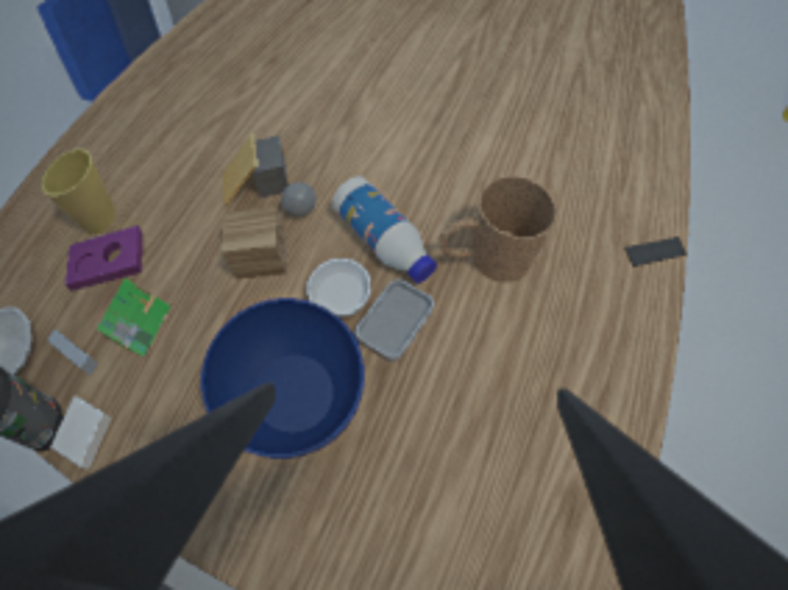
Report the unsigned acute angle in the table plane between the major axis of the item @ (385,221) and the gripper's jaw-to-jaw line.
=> about 48°
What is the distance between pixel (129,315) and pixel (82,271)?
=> about 5 in
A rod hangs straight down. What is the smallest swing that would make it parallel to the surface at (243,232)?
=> about 90°
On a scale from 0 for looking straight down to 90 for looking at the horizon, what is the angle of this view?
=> about 28°
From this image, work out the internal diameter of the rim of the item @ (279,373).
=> about 6 in
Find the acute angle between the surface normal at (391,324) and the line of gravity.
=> about 0°
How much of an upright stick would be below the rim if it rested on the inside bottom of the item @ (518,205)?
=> about 4 in
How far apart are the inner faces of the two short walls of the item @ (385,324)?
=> about 3 in
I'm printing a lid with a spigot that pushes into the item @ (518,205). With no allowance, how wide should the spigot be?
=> about 3 in
